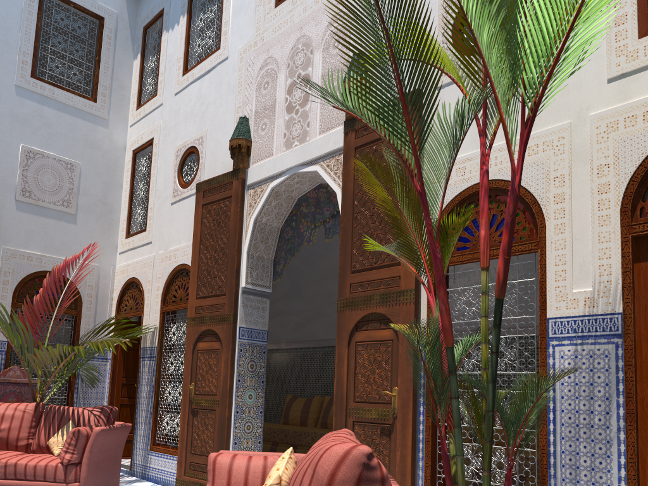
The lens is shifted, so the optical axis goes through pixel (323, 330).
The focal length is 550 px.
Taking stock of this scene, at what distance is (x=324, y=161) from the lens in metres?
3.67

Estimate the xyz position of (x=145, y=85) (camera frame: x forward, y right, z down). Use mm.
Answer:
(5915, -1908, -2613)

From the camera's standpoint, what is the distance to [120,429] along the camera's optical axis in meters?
3.93

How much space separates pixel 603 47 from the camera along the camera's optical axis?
244 centimetres

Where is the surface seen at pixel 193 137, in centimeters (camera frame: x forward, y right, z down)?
(497, -117, -173)

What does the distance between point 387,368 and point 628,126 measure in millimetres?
1581

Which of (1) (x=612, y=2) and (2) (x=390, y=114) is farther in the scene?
(1) (x=612, y=2)

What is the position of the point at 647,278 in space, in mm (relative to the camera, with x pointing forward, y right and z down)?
(2230, 1300, -209)

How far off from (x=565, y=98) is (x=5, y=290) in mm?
4852

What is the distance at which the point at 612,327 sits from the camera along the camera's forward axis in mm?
2275

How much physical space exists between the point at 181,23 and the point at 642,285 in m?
5.02

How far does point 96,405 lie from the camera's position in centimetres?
565

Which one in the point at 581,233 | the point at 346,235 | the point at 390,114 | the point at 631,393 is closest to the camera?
the point at 390,114

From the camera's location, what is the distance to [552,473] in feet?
7.83

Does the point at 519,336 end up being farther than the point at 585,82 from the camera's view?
Yes

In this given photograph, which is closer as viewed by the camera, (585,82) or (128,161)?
(585,82)

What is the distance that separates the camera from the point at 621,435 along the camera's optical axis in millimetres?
2209

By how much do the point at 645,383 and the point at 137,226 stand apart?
5106 millimetres

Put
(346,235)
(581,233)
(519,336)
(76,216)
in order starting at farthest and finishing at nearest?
(76,216) → (519,336) → (346,235) → (581,233)

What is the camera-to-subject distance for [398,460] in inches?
114

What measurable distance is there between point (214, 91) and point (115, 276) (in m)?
2.21

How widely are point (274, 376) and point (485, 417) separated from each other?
5.62m

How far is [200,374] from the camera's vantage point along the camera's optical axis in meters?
4.32
